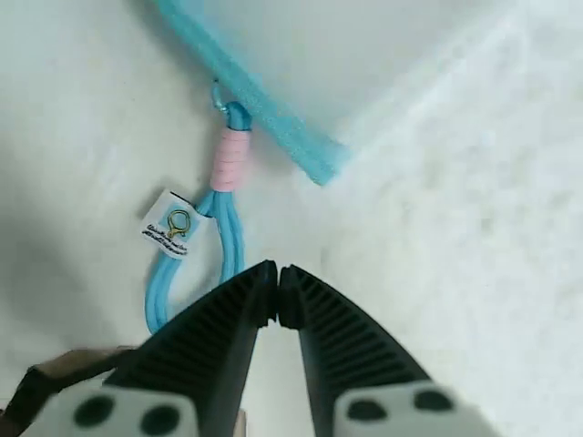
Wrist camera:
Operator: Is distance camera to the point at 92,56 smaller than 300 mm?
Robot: yes
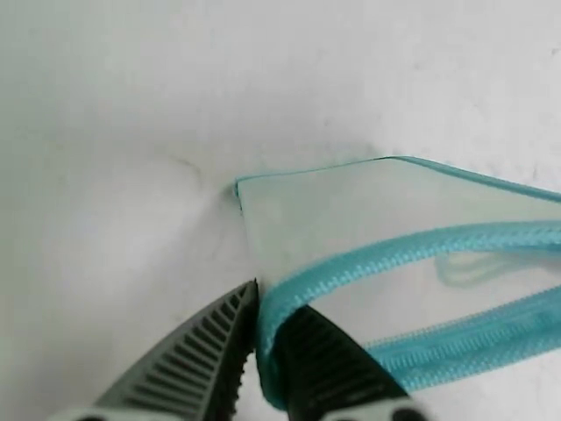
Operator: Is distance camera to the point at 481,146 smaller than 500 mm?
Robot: yes
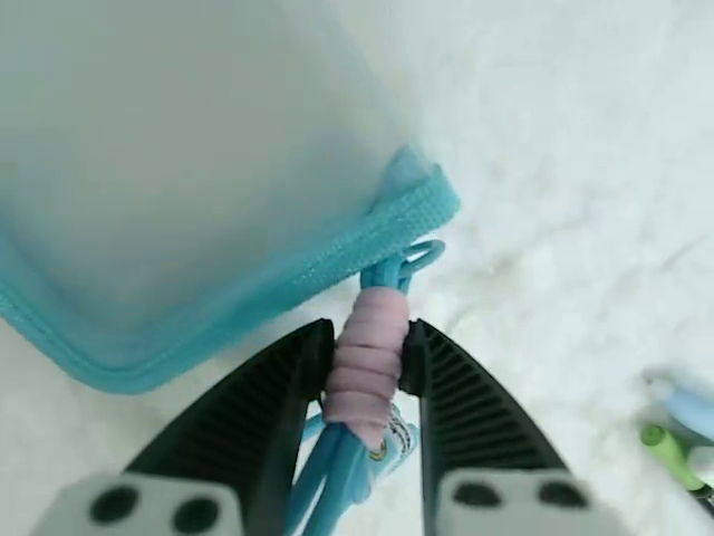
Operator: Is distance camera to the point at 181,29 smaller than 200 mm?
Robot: yes
